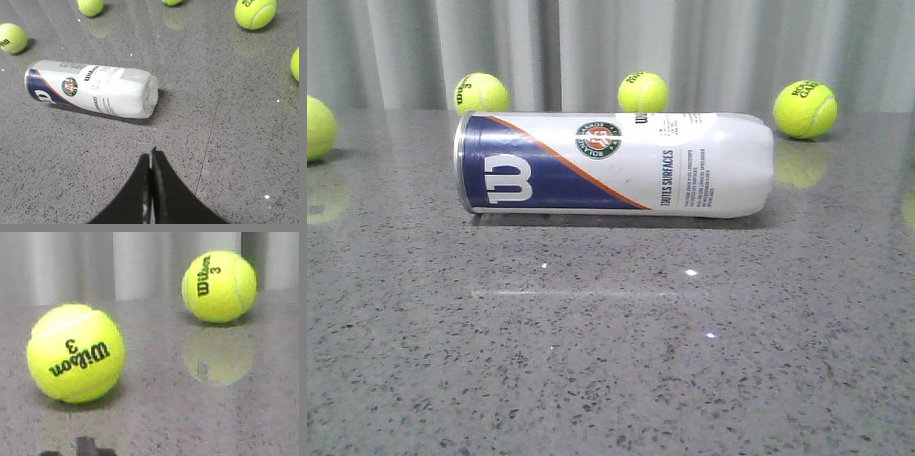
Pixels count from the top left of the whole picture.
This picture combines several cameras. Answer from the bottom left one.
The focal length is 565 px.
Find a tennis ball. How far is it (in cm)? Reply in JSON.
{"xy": [75, 353], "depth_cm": 36.3}
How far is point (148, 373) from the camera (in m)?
0.434
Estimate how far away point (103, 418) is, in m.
0.369
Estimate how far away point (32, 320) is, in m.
0.603
